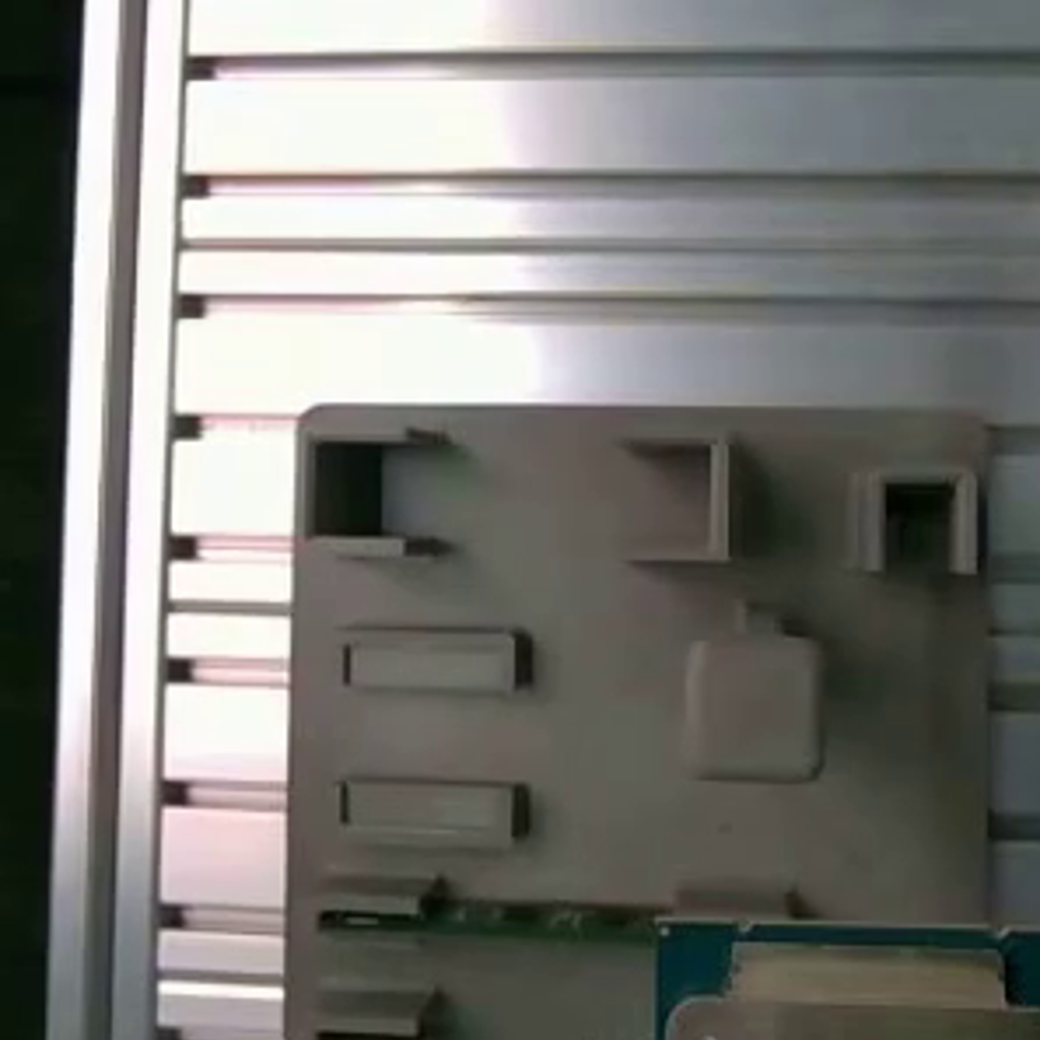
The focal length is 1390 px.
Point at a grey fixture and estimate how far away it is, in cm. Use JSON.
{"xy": [649, 691], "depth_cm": 42.8}
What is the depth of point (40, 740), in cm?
129.4
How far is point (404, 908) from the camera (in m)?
0.409
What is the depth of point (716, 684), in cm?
29.0
